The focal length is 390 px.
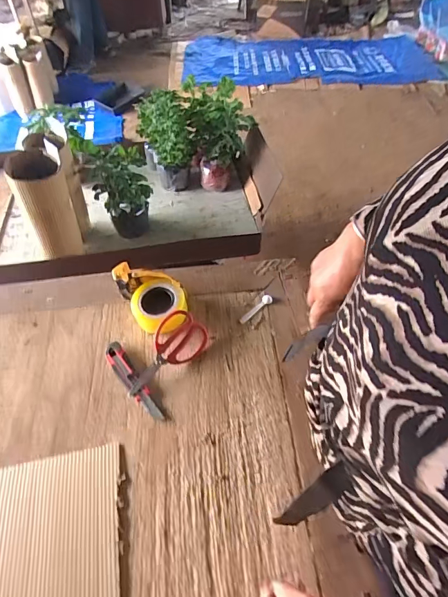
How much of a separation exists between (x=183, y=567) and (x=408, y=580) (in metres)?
0.351

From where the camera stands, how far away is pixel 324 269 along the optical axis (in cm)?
53.2

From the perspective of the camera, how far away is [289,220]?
1.972 m

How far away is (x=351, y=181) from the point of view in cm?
210.9

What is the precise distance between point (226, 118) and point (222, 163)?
14.3 centimetres

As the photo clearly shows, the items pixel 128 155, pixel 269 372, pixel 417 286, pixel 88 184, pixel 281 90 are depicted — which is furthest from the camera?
pixel 281 90

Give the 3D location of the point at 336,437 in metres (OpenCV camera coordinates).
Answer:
(0.109, 0.133, 0.391)

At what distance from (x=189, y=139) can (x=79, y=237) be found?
1.573ft

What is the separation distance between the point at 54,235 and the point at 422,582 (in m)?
1.033

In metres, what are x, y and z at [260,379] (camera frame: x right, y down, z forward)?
(0.070, 0.155, 0.770)

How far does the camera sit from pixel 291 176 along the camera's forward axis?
2.103 m

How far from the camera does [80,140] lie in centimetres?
124.3

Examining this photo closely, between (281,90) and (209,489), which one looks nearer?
(209,489)

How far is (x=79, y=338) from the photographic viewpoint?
82.5cm

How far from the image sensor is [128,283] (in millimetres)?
848

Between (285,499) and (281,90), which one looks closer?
(285,499)

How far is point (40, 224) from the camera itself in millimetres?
993

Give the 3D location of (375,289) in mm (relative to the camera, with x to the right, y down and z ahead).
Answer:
(110, -7, 285)

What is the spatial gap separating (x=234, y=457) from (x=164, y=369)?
0.678 ft

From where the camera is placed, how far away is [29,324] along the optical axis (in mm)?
858

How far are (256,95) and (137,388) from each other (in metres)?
2.327

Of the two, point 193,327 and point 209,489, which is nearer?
point 209,489

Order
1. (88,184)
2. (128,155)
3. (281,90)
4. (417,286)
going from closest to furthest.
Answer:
1. (417,286)
2. (128,155)
3. (88,184)
4. (281,90)
